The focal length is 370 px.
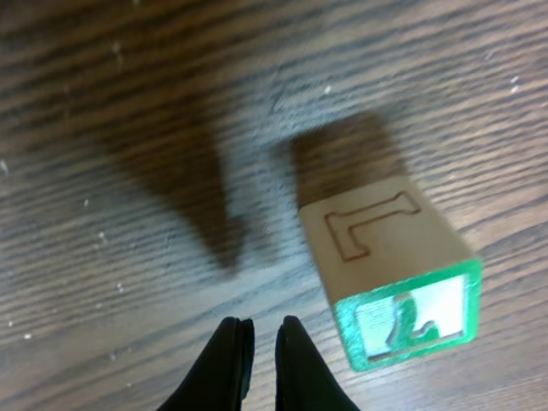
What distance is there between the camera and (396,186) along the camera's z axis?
9.2 centimetres

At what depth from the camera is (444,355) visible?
0.152m

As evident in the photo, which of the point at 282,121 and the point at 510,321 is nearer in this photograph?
the point at 282,121

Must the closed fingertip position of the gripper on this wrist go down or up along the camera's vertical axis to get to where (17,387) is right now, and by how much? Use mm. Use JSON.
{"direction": "down", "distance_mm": 29}

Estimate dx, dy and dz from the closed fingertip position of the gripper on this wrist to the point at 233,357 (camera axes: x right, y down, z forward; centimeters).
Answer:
(-0.1, -0.4, -2.3)

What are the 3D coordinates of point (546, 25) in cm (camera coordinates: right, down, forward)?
(5.5, -3.6, 7.8)

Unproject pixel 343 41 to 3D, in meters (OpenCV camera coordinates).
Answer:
(0.013, -0.032, 0.073)

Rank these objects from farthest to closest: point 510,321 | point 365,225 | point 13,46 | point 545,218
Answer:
1. point 510,321
2. point 545,218
3. point 365,225
4. point 13,46

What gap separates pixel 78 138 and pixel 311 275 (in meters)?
0.072

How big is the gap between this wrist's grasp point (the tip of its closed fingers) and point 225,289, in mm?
19

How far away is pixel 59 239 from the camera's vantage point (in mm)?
89

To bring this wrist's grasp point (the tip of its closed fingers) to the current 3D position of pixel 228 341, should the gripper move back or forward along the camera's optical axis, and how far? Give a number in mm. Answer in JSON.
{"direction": "back", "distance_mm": 18}

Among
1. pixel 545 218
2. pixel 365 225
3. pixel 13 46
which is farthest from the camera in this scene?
pixel 545 218

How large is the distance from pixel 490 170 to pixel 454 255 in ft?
0.125

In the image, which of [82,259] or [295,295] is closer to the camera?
[82,259]

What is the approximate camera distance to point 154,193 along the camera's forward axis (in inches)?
3.38

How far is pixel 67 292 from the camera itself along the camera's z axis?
10.0 centimetres

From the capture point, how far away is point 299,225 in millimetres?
99

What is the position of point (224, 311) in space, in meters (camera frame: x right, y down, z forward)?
(-0.016, 0.033, 0.115)

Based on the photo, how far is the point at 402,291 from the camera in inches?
2.88

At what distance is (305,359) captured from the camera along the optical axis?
7.0 centimetres

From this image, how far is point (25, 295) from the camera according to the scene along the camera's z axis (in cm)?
9.8

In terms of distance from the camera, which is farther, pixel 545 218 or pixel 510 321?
pixel 510 321

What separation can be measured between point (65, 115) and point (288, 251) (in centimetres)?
6.4

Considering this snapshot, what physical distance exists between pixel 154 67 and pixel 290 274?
6.7 cm

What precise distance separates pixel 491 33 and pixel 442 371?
0.136 metres

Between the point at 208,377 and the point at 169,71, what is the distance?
5.7 centimetres
